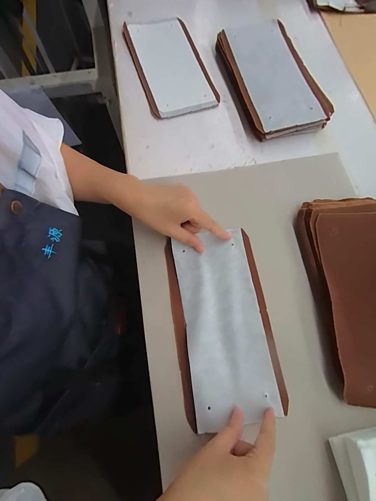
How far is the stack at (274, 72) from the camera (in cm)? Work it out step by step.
Edge pixels: (250, 25), (299, 133)
True size ≈ 22.6 cm
Size in the image = √((299 − 250)² + (133 − 25)²) = 119 px
Focal length ≈ 240 px
Distance = focal length × true size ÷ size in the image = 240 × 22.6 ÷ 119 = 45.6 cm
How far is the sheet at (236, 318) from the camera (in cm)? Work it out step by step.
Edge pixels: (215, 237), (246, 424)
True size ≈ 25.9 cm
Size in the image = √((246 − 215)² + (424 − 237)²) = 190 px
Distance = focal length × true size ÷ size in the image = 240 × 25.9 ÷ 190 = 32.7 cm
